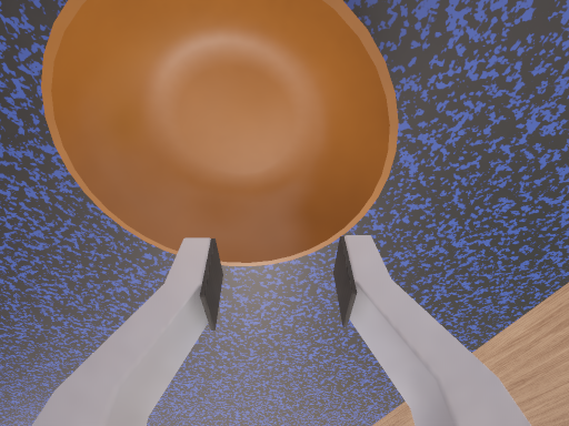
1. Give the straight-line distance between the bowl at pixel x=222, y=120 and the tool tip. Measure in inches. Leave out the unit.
2.8
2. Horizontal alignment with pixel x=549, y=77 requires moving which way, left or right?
right
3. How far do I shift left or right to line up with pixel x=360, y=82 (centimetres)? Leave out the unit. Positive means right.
+3.1
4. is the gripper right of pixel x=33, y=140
Yes.
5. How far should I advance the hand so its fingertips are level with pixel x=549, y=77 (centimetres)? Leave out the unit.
6.2
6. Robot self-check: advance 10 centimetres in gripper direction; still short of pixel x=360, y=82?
No.
